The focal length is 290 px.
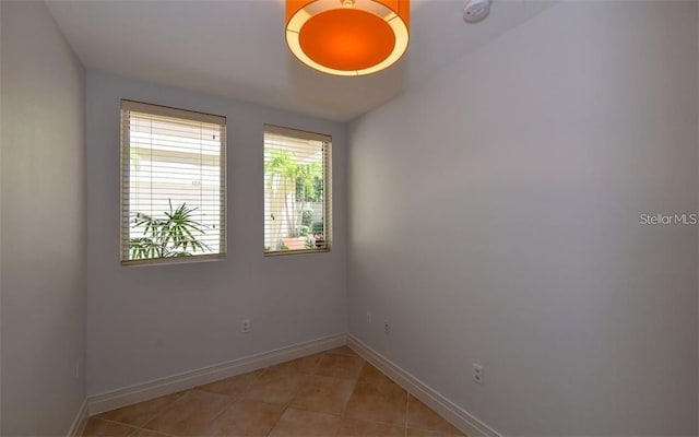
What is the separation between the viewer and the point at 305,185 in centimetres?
314

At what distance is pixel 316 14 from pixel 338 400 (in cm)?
251

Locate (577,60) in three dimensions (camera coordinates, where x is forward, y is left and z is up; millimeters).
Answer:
(1426, -1104, 765)

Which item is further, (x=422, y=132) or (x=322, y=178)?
(x=322, y=178)

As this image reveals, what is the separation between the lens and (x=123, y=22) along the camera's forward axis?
1.63m

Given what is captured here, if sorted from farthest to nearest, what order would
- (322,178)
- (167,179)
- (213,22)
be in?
(322,178) > (167,179) > (213,22)

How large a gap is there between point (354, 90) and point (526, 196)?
157cm

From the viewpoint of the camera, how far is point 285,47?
1.90 metres

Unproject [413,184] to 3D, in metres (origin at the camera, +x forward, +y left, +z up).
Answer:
(2.42, -0.52, 0.28)

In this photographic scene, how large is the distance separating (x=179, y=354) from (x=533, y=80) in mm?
3175

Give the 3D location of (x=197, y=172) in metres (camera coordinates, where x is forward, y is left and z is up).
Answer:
(2.54, 1.32, 0.40)

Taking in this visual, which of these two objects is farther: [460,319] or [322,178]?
[322,178]

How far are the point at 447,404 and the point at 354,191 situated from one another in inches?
81.0

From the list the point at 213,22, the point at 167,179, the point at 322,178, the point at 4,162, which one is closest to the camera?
the point at 4,162

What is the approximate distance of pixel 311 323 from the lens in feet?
10.2

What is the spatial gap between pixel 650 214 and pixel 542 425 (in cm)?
121

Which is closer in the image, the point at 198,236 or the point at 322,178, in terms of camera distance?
the point at 198,236

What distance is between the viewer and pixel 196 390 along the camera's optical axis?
243cm

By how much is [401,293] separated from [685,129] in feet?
6.33

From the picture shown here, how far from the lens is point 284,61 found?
2.05 m

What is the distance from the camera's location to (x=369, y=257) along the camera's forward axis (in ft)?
9.72

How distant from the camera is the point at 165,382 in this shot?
2367 mm

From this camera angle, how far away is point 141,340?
2291 millimetres
